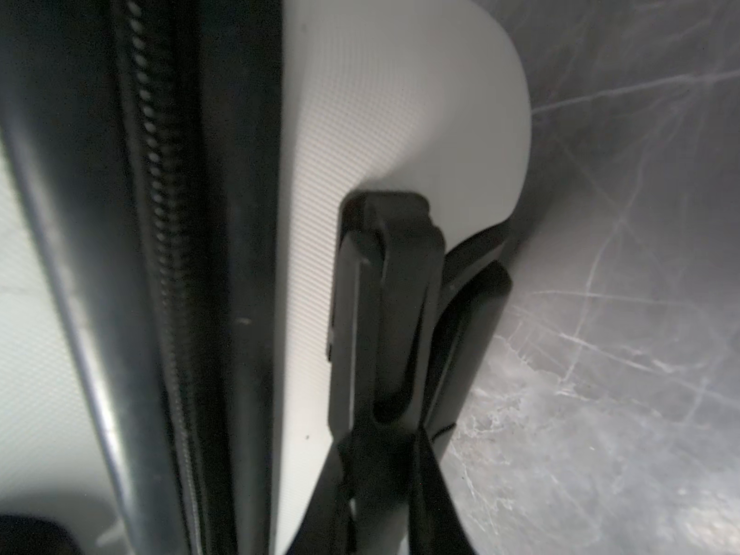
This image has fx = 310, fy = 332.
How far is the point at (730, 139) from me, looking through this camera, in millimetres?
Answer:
88 millimetres
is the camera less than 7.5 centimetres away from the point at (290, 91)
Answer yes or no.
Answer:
yes
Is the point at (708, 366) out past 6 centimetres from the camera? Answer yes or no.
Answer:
yes
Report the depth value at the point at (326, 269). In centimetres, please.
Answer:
7.5 centimetres
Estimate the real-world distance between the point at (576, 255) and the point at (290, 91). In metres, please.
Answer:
0.130 metres
